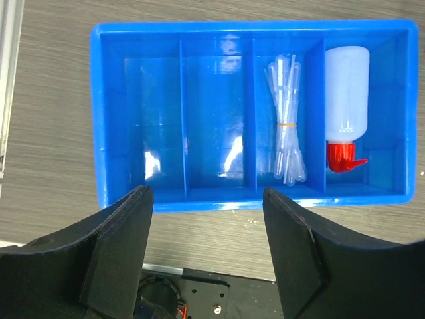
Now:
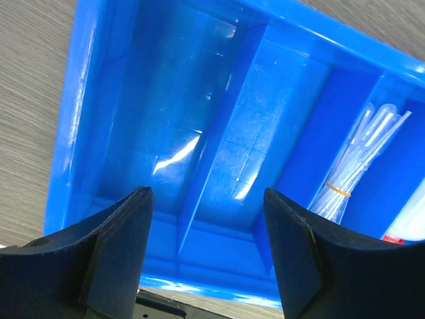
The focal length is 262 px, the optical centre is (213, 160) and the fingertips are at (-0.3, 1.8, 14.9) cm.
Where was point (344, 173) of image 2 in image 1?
[282, 112]
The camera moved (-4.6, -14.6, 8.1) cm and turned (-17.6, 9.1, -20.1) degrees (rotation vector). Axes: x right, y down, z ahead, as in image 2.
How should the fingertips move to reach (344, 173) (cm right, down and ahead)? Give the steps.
Match in image 1: (282, 112)
Lens distortion: small
Corrected for the turn = (282, 112) rotated by (17.6, -9.1, 20.1) degrees = (271, 48)
Disparity in y = 48 - 173 = -125 px
Pixels from centre = 48 - 160 = -112 px
Depth = (focal length × move down - pixels from centre × move ahead) / disparity = (262 × (-14.6) - (-112) × 8.1) / (-125) = (-3825.2 - (-907.2)) / (-125) = -2918 / (-125) = 23.3 cm
Right of the camera ≈ 11.8 cm
Down from the camera ≈ 1.2 cm
From the fingertips = (right, down, depth) - fingertips = (11.8, 1.2, 23.3) - (-0.3, 1.8, 14.9) = (12.1, -0.6, 8.4) cm
Would closing now pinch that exact spot? no
